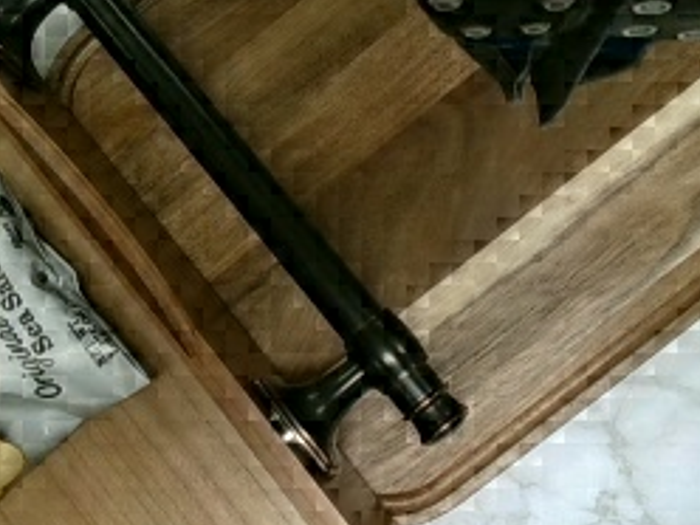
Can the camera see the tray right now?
Yes
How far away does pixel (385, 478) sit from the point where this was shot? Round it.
43 cm
